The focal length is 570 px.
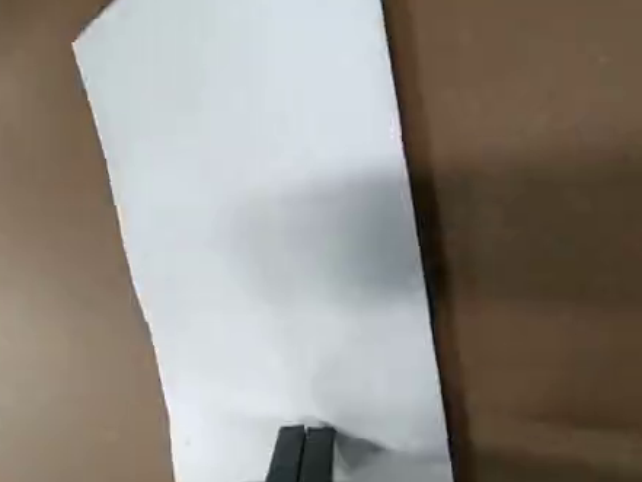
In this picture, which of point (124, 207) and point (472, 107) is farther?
point (124, 207)

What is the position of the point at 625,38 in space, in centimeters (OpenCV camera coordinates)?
(5.2, -3.5, 9.5)

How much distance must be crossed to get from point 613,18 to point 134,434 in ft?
0.868

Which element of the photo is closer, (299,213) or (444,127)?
(444,127)

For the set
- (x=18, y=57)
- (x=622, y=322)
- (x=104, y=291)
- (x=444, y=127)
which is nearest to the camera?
(x=622, y=322)

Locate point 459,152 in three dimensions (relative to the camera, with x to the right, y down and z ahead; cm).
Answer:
(3.0, -1.9, 12.1)

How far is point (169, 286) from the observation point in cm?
22.0

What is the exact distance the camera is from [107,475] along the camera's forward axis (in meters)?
0.313

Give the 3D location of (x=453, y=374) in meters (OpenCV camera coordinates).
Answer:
(0.032, 0.032, 0.132)

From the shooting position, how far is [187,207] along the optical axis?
0.201 meters

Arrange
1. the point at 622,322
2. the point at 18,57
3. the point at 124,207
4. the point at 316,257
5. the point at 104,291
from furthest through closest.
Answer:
the point at 18,57, the point at 104,291, the point at 124,207, the point at 316,257, the point at 622,322

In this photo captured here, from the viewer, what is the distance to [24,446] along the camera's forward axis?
431 millimetres

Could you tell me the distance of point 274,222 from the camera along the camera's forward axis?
0.167 m

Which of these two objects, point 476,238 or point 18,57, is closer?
point 476,238

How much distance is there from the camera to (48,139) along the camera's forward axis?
284 millimetres

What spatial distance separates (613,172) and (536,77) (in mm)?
23

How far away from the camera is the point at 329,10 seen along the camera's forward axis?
13.9 centimetres

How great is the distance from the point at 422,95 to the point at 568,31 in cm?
3.3

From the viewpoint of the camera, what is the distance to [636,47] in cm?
9.4

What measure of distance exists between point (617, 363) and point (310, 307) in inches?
3.25

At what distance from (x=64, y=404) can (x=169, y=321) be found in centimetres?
16.6

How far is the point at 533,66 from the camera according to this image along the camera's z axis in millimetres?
107

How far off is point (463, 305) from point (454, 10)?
0.208ft
